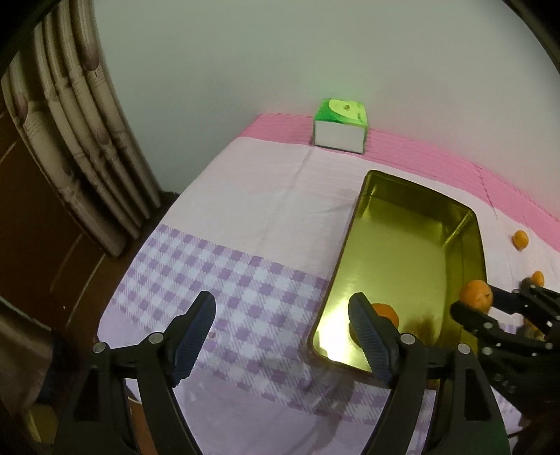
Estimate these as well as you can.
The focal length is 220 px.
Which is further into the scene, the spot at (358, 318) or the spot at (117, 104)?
The spot at (117, 104)

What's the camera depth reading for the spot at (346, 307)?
205 millimetres

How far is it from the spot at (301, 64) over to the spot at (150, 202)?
965 millimetres

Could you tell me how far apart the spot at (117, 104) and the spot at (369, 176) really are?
976 millimetres

